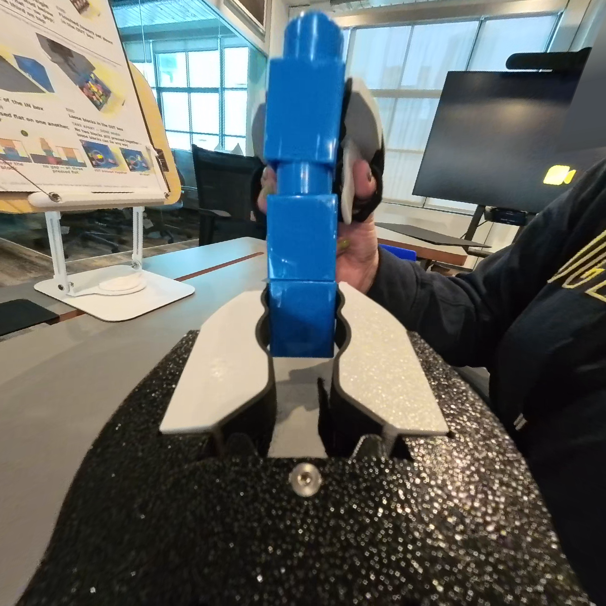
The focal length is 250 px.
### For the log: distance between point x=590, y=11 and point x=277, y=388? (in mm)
~4519 mm

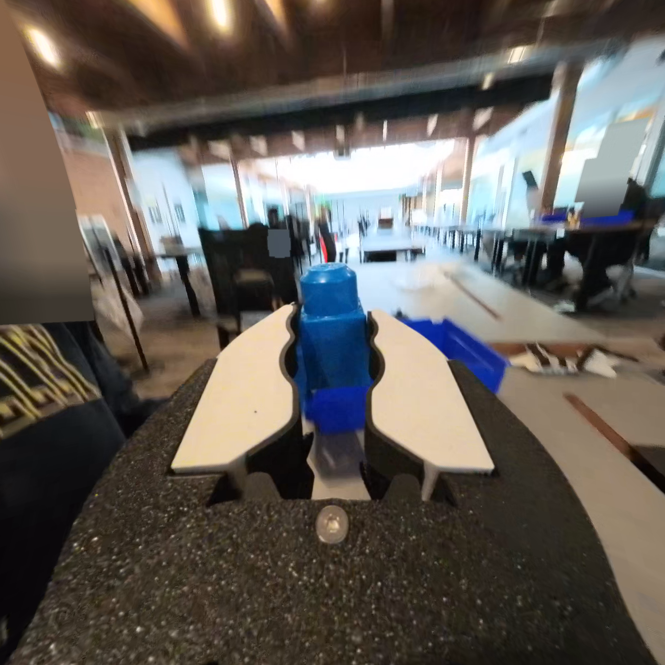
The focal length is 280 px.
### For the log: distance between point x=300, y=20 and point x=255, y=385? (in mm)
~4997 mm

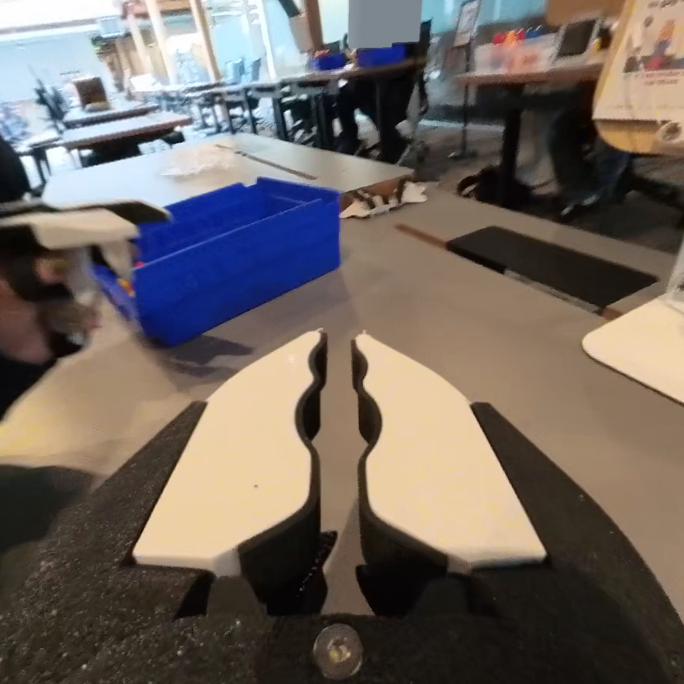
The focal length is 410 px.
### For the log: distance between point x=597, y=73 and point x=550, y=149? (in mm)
~654 mm

